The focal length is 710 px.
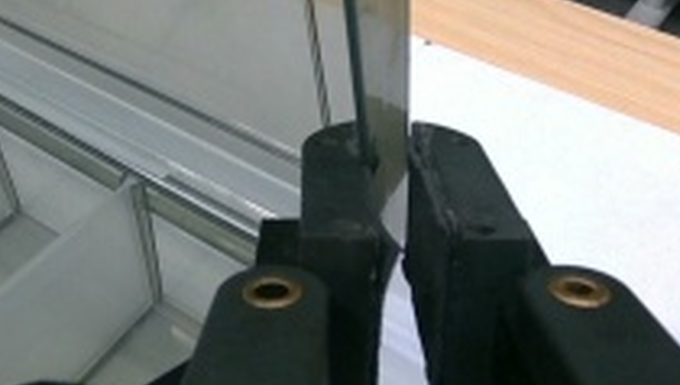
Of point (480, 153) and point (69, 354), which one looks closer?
point (480, 153)

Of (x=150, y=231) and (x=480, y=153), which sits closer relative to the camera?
(x=480, y=153)

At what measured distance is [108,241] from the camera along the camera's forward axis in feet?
0.447

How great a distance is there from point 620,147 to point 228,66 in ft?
0.485

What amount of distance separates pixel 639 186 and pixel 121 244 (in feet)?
0.472

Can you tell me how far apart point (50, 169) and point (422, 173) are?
0.328ft

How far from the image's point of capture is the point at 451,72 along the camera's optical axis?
0.236 m

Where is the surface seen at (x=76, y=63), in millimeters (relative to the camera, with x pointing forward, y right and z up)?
(152, -58, 29)

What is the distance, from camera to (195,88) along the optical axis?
12.3 centimetres

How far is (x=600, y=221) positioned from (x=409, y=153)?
115 millimetres

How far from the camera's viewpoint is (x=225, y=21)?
0.097m

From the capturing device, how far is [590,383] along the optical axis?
0.058 m

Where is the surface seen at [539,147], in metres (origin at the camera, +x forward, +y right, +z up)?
(0.212, 0.060, 0.014)

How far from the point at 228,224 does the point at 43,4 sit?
0.065 m

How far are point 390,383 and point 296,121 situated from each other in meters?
0.074

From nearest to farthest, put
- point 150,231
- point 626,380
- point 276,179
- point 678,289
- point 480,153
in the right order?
point 626,380, point 480,153, point 276,179, point 150,231, point 678,289

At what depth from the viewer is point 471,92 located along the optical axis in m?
0.229

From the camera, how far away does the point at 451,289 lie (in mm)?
76

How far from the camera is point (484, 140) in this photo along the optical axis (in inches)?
8.40

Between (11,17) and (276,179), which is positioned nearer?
(276,179)

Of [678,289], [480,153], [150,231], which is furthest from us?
[678,289]

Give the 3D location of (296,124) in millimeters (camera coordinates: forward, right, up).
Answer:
(108, -7, 11)

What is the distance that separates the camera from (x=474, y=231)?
0.075 m
